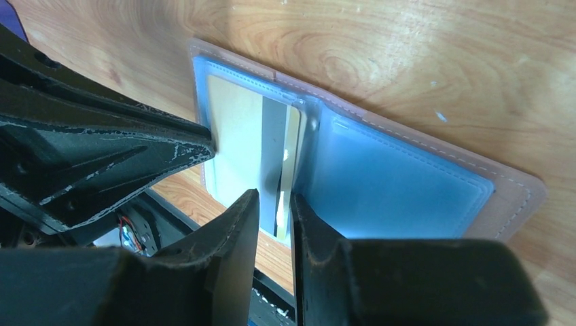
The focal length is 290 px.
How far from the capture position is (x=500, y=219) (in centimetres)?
9.3

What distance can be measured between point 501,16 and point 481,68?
0.043 ft

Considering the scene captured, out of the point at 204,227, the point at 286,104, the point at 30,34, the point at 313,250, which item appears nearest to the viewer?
the point at 313,250

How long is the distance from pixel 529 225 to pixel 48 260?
0.120 meters

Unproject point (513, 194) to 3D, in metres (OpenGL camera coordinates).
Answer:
(0.070, -0.010, -0.088)

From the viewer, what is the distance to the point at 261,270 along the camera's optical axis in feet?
0.729

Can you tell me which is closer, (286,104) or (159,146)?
(286,104)

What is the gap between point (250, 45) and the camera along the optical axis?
130 mm

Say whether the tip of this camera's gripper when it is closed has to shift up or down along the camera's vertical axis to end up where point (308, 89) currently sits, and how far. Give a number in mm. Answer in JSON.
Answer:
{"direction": "up", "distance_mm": 47}

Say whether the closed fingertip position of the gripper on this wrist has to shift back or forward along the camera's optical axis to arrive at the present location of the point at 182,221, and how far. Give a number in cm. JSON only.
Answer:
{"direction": "forward", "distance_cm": 16.0}

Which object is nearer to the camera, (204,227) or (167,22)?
(204,227)

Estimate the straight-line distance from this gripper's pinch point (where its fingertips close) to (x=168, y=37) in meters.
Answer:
0.108

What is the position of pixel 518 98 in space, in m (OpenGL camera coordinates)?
(0.064, 0.017, -0.079)

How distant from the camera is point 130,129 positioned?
0.128m

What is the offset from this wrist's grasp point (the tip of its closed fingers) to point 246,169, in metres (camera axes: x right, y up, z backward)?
(-0.014, 0.014, -0.007)

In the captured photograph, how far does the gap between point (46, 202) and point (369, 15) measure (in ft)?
0.492

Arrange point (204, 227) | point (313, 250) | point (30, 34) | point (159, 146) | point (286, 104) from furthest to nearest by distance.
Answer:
point (30, 34) → point (159, 146) → point (286, 104) → point (204, 227) → point (313, 250)

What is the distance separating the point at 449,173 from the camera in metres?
0.094

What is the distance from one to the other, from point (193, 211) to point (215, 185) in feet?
0.245

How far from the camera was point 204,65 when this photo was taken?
0.143 m

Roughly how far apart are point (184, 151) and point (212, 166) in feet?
0.100

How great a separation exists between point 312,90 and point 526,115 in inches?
2.70

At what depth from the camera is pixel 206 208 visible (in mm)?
235

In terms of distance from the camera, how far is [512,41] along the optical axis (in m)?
0.074

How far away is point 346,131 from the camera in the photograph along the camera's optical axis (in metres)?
0.110

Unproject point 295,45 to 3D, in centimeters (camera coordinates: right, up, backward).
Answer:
(0.4, 4.6, -11.5)

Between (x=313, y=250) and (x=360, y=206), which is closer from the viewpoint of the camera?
(x=313, y=250)
